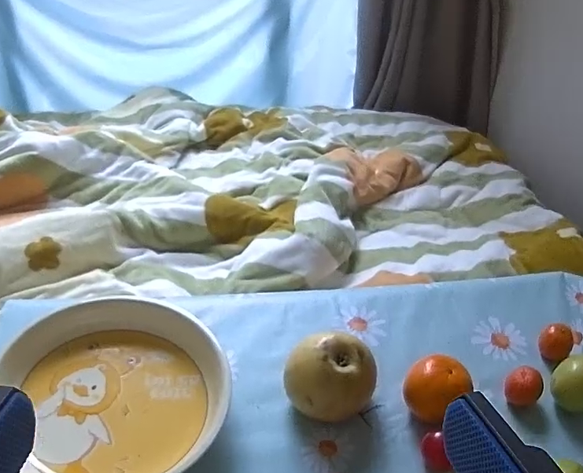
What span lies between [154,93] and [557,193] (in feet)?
3.85

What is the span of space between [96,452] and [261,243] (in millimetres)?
477

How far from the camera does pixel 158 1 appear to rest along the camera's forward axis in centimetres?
138.3

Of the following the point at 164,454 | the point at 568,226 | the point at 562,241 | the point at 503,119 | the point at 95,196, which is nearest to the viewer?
the point at 164,454

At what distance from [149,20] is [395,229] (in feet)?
3.47

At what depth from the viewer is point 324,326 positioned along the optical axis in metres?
0.45

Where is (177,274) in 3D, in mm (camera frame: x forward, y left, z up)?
(762, 182, -61)

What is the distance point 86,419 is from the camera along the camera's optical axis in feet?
1.10

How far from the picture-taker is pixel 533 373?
1.209 ft

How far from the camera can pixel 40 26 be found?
1.33 m

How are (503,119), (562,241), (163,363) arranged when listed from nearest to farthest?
(163,363), (562,241), (503,119)

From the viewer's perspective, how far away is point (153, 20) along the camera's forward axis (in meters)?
1.41

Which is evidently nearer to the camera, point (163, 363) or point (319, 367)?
point (319, 367)

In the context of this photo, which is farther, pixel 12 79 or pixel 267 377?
pixel 12 79

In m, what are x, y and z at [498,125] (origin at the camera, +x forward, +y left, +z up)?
(1.433, -0.669, 0.357)

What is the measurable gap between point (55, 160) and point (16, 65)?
783 millimetres

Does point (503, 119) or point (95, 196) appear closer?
point (95, 196)

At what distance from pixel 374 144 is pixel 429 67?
1.556 ft

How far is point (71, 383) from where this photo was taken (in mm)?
362

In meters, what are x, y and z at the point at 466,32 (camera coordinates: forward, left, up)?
(1.414, -0.583, 0.662)

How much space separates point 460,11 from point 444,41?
4.66 inches

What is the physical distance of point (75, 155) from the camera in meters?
0.93

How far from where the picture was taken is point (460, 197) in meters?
1.03
